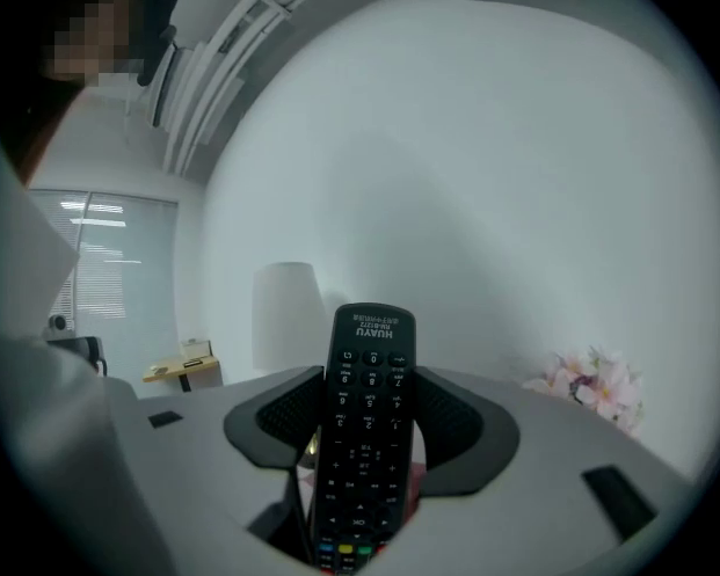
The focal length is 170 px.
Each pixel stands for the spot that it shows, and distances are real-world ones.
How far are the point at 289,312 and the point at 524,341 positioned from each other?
14.00 inches

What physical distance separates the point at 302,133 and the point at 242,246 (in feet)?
1.72

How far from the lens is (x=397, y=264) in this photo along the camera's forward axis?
303 millimetres

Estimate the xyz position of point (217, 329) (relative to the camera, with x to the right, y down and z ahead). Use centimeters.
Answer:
(-102.7, 30.7, 105.4)

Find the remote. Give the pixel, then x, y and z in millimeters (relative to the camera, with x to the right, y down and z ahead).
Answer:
(364, 430), at (2, 83, 87)

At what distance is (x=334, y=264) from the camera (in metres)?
0.39

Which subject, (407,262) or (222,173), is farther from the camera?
(222,173)

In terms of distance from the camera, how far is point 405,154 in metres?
0.28

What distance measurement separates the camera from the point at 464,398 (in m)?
0.06

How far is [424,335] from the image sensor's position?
0.28 meters

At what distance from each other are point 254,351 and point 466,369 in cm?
34.8

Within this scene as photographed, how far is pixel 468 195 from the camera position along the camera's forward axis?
0.738ft

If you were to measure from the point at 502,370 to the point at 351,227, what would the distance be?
0.38 metres

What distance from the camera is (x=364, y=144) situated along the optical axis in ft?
1.06

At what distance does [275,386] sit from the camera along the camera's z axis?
7.4 centimetres

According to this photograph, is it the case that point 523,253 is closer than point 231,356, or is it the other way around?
point 523,253

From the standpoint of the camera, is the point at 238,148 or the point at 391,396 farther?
the point at 238,148

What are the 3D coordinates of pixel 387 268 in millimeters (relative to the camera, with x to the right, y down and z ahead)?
(51, -36, 314)
